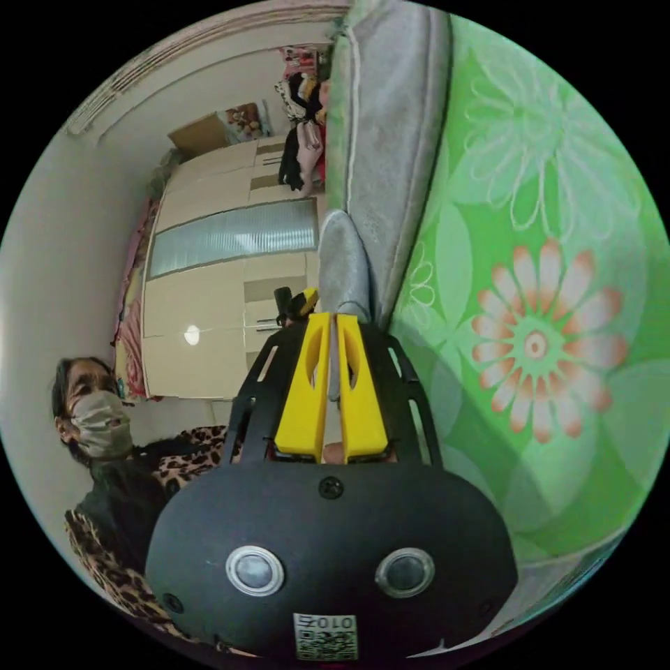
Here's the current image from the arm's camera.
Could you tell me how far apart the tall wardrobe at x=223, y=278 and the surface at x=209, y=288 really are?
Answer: Around 0.14 m
